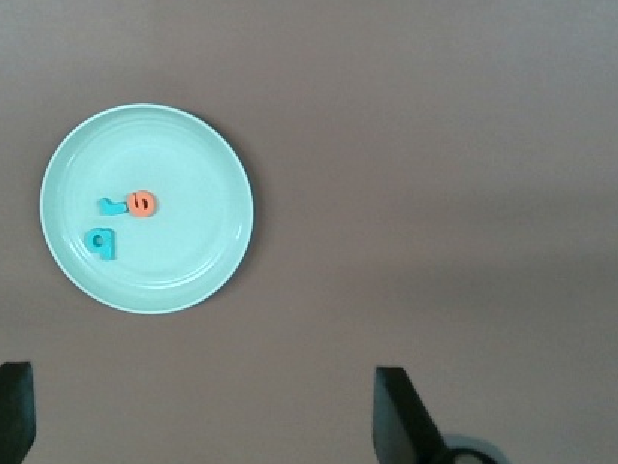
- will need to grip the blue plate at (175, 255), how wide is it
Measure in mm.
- Around 197 mm, I'd say.
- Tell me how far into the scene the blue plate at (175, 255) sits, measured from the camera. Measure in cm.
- Its depth is about 56.0 cm.
